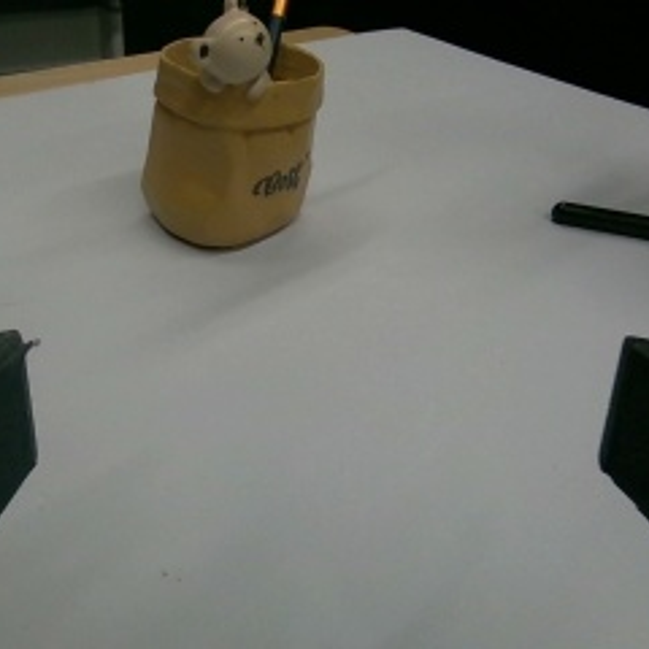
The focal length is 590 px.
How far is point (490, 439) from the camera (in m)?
0.209
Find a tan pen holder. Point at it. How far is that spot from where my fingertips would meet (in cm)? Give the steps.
Where the fingertips would meet: pixel (307, 364), depth ≈ 11.4 cm
Tan pen holder: pixel (225, 171), depth ≈ 25.6 cm
Forward = object depth - fingertip depth = 25.6 - 11.4 = 14.2 cm
Right of the fingertips ≈ -2.4 cm
Down from the fingertips ≈ -7.4 cm
Straight-line distance = √(forward² + right² + down²) = √(14.2² + (-2.4)² + (-7.4)²) = 16.2 cm
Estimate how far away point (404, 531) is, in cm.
17.7
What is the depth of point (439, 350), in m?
0.244
